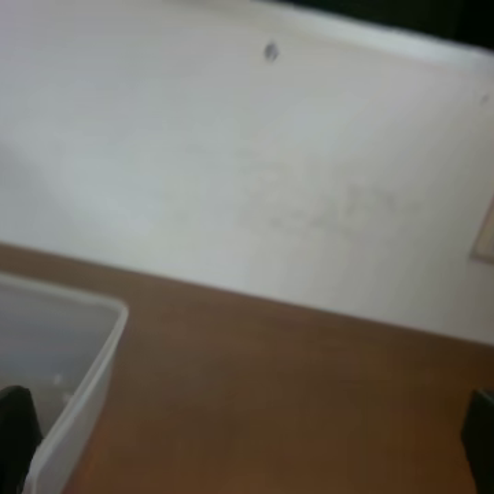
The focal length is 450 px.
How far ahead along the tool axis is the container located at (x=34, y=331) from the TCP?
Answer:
25.2 cm
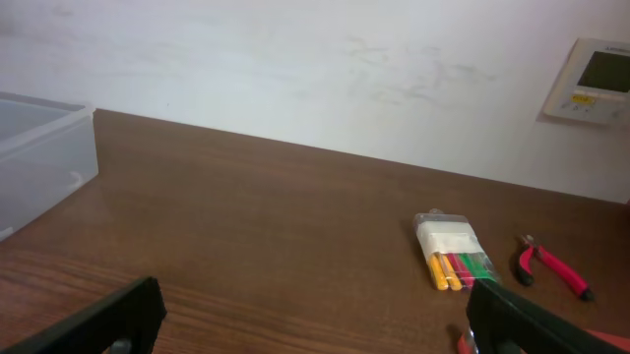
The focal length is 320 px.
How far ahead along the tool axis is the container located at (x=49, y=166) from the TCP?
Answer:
24.3 cm
